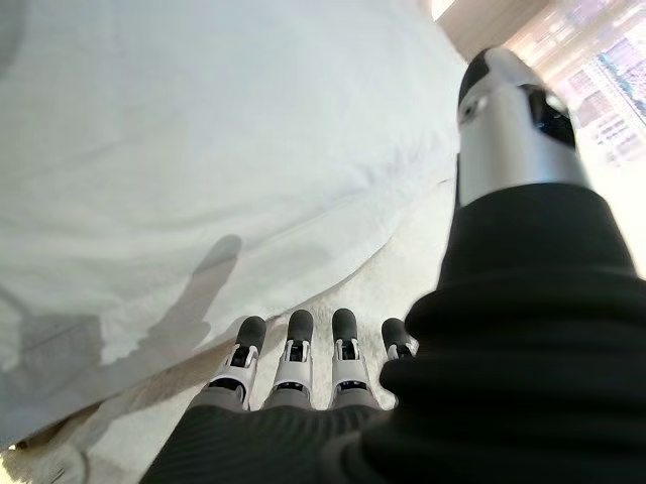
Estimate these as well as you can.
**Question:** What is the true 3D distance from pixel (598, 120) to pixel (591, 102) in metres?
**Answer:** about 0.09 meters

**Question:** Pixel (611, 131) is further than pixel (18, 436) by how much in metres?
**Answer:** about 1.21 meters

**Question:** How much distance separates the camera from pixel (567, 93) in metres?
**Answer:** about 1.47 meters

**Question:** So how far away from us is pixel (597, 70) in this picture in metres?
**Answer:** about 1.38 meters

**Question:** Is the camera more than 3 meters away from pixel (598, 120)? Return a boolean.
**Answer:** false

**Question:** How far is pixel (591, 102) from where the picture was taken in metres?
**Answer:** about 1.42 meters

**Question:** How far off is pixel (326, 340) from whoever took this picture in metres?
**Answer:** about 0.20 meters

